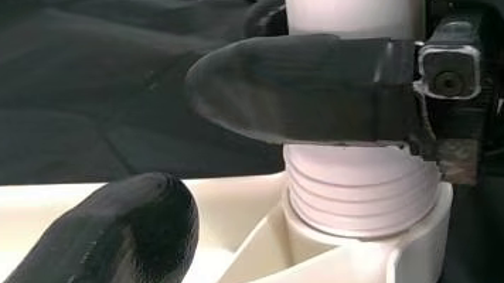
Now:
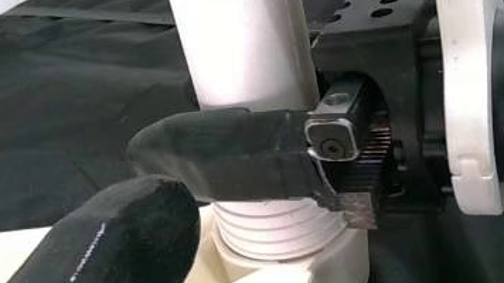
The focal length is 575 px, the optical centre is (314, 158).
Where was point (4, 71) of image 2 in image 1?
[28, 27]
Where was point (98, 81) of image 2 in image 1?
[126, 44]
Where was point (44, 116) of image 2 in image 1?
[68, 77]
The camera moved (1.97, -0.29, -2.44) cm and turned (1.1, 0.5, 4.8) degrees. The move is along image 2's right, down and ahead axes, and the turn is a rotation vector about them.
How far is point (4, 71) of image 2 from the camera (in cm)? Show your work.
In image 1: (28, 27)
Lens distortion: small
Corrected for the turn = (28, 27) rotated by (-1.1, -0.5, -4.8) degrees = (13, 63)
Disparity in x = 13 - 4 = 9 px, too small to triangulate
Depth by eye ~ 47.1 cm
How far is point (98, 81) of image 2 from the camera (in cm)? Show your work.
In image 1: (126, 44)
Lens distortion: small
Corrected for the turn = (126, 44) rotated by (-1.1, -0.5, -4.8) degrees = (113, 71)
Disparity in x = 113 - 98 = 15 px
Pixels from centre = 113 - 314 = -201 px
Depth = (focal length * move right - pixels from centre * move ahead) / disparity = (575 * 1.97 - (-201) * (-2.44)) / 15 = (1132.75 - 490.44) / 15 = 642.31 / 15 = 42.8 cm
